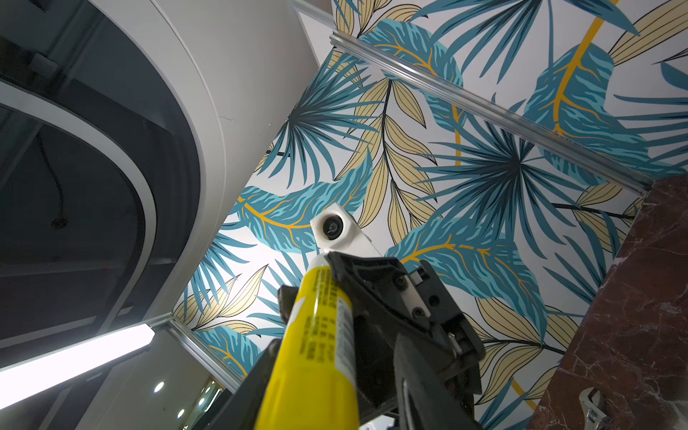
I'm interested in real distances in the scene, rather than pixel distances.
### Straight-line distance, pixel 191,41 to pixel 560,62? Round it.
70 in

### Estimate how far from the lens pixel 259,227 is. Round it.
30 in

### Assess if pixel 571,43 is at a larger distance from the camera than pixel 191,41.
no

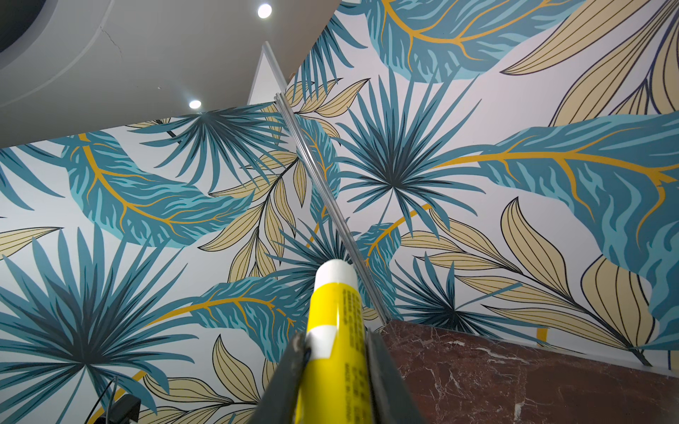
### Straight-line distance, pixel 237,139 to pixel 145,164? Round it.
10 in

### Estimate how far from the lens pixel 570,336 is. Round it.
21 in

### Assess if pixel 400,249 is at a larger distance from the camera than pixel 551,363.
yes

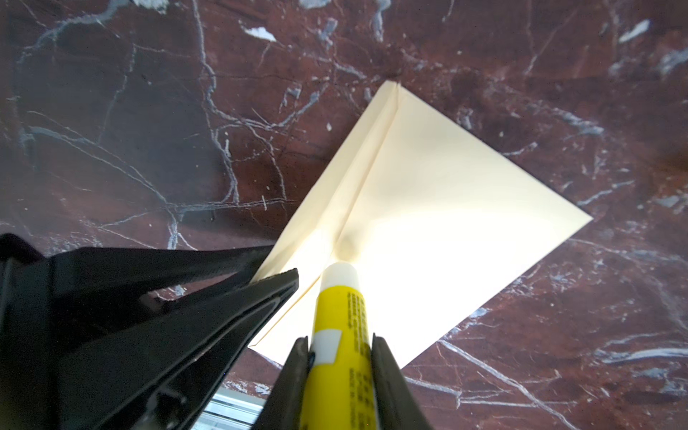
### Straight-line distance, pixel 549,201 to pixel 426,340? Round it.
4 in

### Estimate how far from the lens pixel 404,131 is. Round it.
4 in

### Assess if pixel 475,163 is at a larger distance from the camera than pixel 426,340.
no

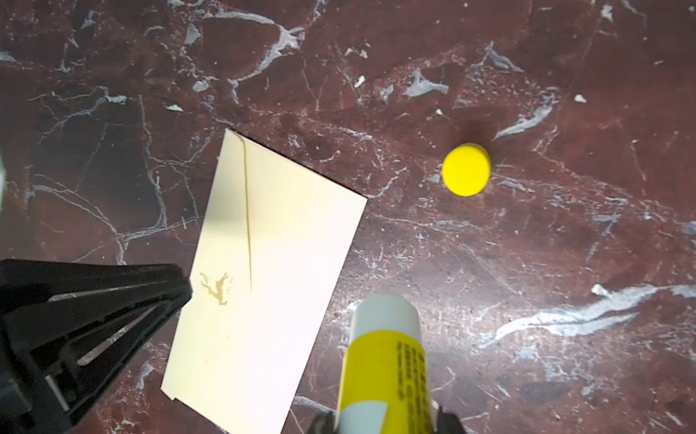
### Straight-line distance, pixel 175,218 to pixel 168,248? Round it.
1 in

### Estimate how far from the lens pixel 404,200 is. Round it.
9 in

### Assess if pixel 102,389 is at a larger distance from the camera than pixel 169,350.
no

